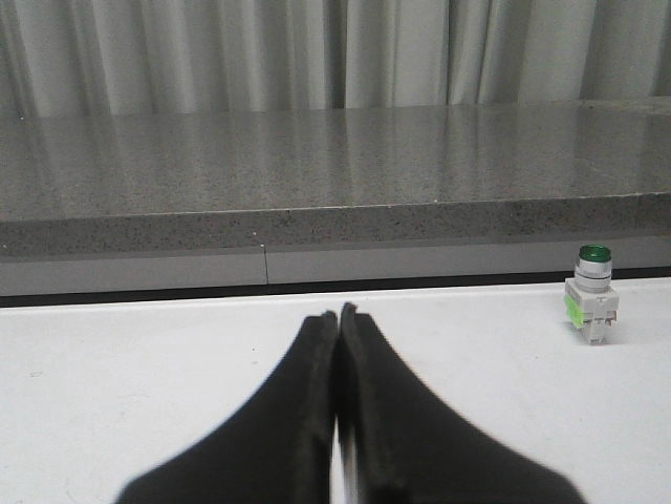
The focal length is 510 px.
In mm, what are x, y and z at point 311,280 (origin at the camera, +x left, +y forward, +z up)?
(26, 547, -56)

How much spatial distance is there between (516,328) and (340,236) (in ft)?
0.607

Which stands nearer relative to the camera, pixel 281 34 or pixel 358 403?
pixel 358 403

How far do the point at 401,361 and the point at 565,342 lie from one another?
1.315ft

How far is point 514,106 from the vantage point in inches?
40.44

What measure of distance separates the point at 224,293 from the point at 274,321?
0.084 meters

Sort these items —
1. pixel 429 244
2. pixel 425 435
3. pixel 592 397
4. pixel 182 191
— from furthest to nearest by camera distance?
pixel 182 191
pixel 429 244
pixel 592 397
pixel 425 435

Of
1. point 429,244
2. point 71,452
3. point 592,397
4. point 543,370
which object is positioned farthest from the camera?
point 429,244

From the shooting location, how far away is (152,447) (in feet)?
1.145

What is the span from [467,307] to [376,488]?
464mm

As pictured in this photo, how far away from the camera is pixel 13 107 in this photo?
109.5cm

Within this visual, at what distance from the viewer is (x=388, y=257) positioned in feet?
1.759

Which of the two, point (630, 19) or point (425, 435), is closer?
point (425, 435)

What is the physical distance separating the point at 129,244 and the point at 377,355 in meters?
0.463

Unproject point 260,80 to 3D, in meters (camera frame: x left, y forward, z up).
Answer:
(0.157, 1.067, 0.307)

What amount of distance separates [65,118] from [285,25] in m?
0.497

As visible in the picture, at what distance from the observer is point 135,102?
3.579ft

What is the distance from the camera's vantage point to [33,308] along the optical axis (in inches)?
20.70

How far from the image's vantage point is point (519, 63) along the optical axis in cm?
112.6

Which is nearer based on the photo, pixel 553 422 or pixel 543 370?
pixel 553 422

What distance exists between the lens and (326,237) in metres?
0.515

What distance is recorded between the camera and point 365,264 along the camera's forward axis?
539 mm

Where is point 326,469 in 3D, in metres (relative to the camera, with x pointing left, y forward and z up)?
(0.001, 0.078, -0.036)
